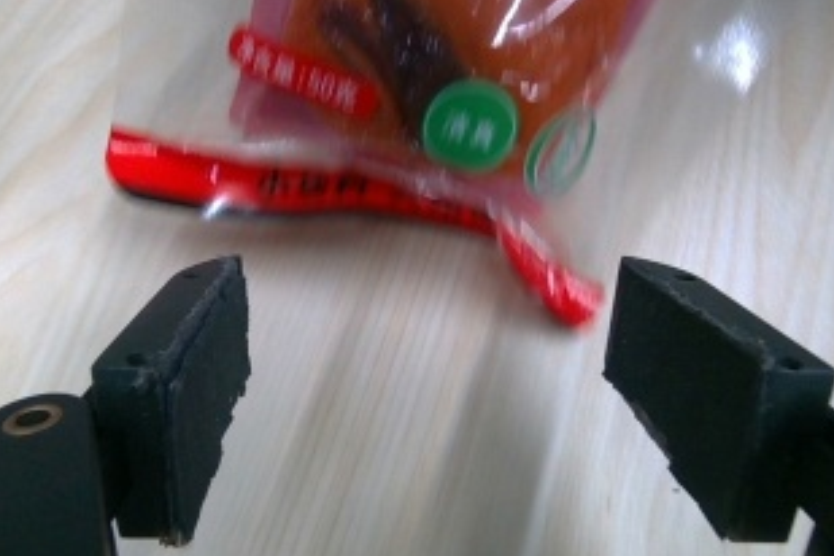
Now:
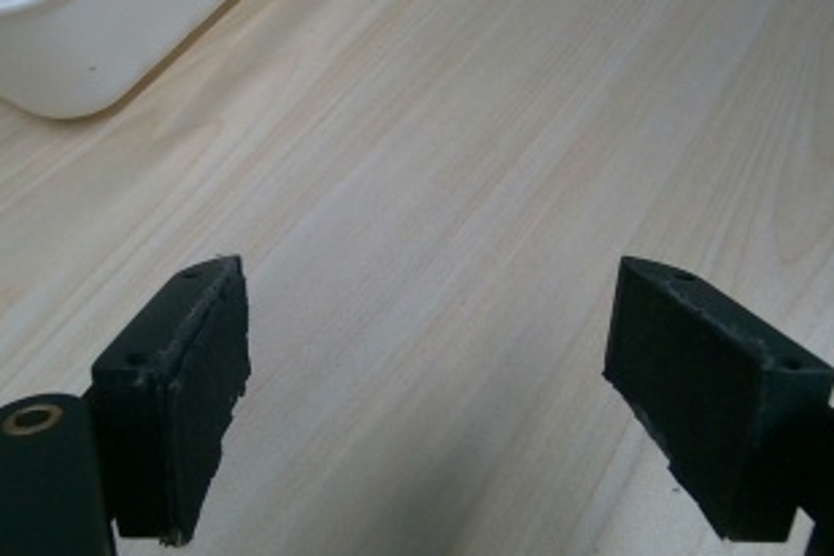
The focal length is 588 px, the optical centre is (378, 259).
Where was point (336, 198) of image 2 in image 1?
out of view
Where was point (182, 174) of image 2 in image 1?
out of view
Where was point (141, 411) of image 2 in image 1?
on the gripper
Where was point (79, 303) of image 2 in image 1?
out of view
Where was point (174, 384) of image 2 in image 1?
on the gripper
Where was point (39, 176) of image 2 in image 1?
out of view
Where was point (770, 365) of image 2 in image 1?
on the gripper
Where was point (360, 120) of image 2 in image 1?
out of view
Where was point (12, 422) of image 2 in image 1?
on the gripper
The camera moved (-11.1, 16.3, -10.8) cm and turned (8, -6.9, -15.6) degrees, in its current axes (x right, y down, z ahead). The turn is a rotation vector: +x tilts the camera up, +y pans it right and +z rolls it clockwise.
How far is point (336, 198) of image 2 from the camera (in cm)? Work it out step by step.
Match in image 1: out of view, so can't triangulate
Estimated depth ≈ 17.9 cm
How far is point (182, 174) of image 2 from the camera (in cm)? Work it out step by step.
Match in image 1: out of view, so can't triangulate
Estimated depth ≈ 18.5 cm
